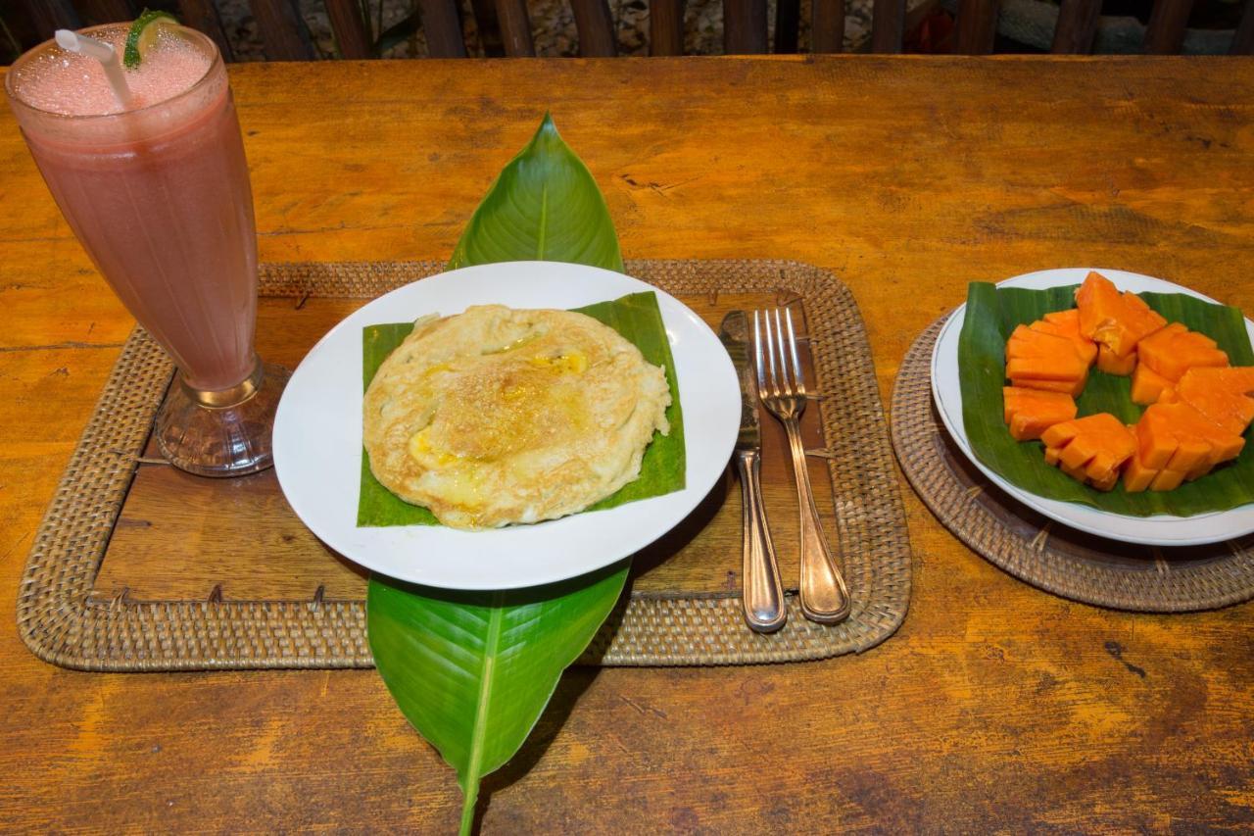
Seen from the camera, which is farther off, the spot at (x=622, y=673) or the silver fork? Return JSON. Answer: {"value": "silver fork"}
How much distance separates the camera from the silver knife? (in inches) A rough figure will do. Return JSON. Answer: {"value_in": 22}
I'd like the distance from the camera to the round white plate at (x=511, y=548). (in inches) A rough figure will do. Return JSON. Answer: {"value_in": 19}
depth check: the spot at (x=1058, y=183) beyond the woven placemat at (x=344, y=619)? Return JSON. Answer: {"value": true}
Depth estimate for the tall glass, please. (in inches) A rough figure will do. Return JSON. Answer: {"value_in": 21}
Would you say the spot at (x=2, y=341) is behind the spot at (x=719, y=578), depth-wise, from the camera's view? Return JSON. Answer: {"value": true}
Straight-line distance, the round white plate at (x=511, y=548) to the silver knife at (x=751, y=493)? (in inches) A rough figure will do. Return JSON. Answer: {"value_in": 5}
